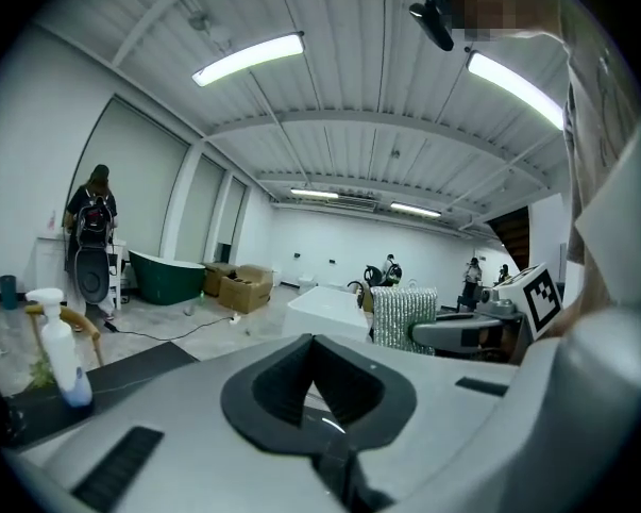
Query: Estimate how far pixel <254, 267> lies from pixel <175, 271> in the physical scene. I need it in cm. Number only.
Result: 129.0
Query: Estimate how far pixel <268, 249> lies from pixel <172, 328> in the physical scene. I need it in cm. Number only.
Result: 402.7
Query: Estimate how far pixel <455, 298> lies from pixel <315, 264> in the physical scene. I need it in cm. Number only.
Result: 457.3
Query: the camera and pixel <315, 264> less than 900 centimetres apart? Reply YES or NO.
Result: YES
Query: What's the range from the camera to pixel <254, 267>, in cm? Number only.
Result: 273.3
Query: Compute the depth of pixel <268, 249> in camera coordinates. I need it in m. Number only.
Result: 5.143
